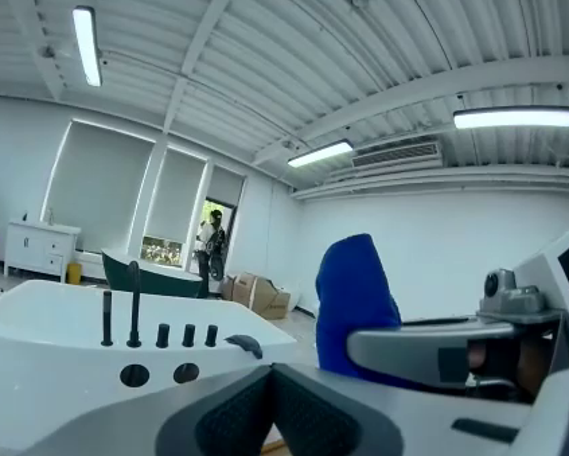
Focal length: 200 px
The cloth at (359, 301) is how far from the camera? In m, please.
0.132 m.
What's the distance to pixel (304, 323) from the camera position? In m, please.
3.198 m.
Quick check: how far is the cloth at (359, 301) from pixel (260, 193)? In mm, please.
4258 mm.
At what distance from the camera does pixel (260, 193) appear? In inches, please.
168.5 in.
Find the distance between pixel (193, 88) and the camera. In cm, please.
228.2 cm.
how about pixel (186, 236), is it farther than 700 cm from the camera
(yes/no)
No.
